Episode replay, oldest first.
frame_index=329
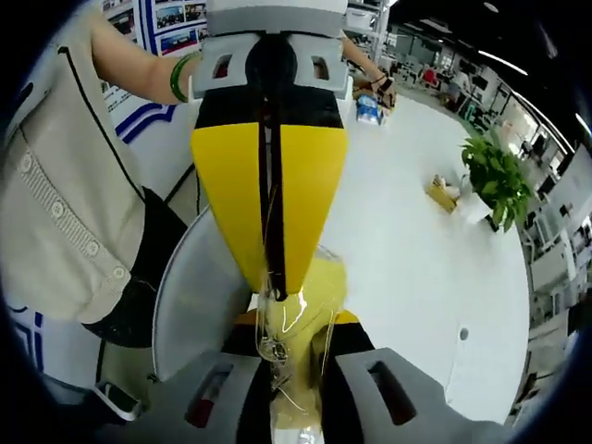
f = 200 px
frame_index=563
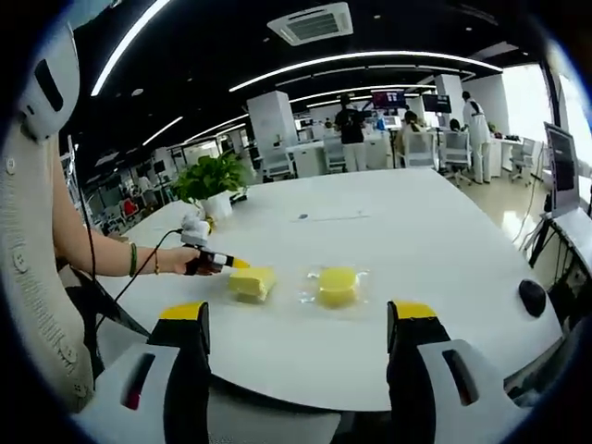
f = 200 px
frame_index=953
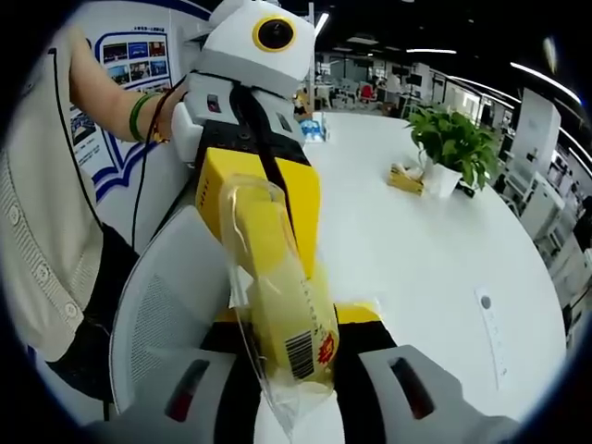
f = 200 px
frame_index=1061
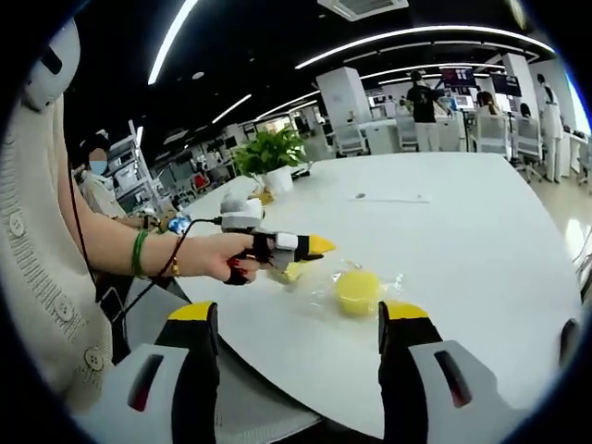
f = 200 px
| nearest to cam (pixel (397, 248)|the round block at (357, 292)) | The round block at (357, 292) |
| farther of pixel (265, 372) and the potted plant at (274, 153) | The potted plant at (274, 153) |
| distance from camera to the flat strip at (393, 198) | 58 centimetres |
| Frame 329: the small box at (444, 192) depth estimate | 54 centimetres |
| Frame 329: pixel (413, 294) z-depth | 41 centimetres |
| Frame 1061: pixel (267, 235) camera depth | 30 centimetres |
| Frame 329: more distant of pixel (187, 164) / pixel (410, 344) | Pixel (187, 164) |
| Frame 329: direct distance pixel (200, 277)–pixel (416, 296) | 51 centimetres |
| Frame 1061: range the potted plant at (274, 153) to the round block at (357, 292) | 76 centimetres |
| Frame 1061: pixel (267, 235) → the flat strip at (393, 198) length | 47 centimetres |
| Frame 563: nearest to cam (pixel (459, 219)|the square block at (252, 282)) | The square block at (252, 282) |
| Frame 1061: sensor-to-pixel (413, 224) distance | 44 centimetres |
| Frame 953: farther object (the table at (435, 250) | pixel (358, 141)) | Pixel (358, 141) |
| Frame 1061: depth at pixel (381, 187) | 69 centimetres |
